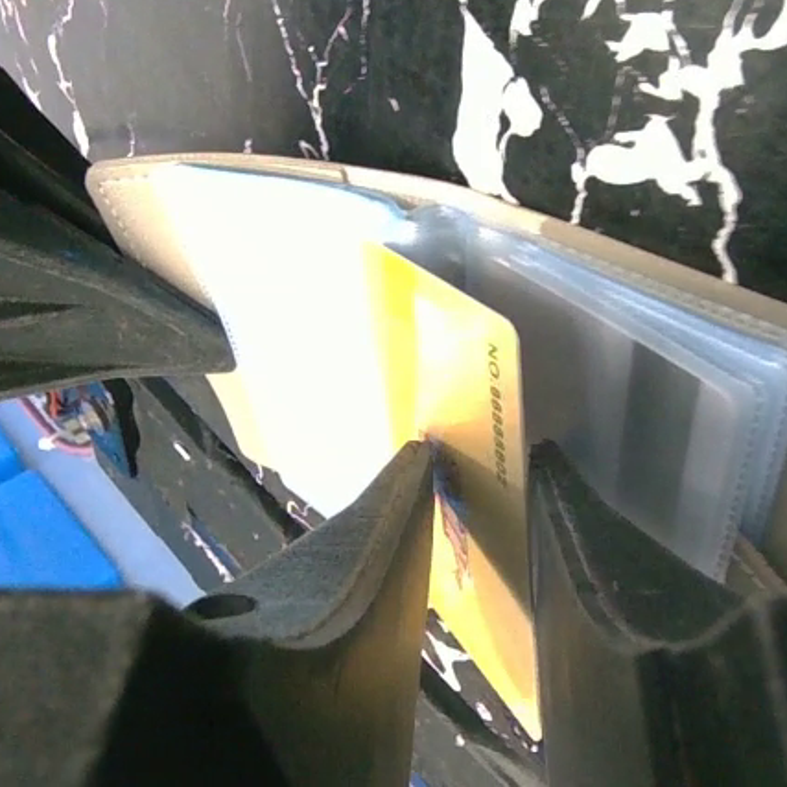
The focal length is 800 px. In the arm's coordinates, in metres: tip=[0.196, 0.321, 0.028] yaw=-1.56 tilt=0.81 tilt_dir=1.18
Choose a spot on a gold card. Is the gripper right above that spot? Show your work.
Gold card: pixel (446, 343)
Where the gripper would land: (479, 455)
Error right in the image ≈ -0.003 m
Error up in the image ≈ 0.026 m
Image right, in the arm's axes = (cos(yaw), sin(yaw)) = (cos(-1.56), sin(-1.56)) = (0.011, -1.000)
Image up, in the arm's axes = (-sin(yaw), cos(yaw)) = (1.000, 0.011)
Move = error right × image right + error up × image up = -0.003 × (0.011, -1.000) + 0.026 × (1.000, 0.011) = (0.026, 0.003) m
Goal = tip + move = (0.196, 0.321) + (0.026, 0.003) = (0.222, 0.324) m
Length of the move = √(0.026² + 0.003²) = 0.026 m
Lined up (within 0.02 m)? 0.026 ≥ 0.02, so no
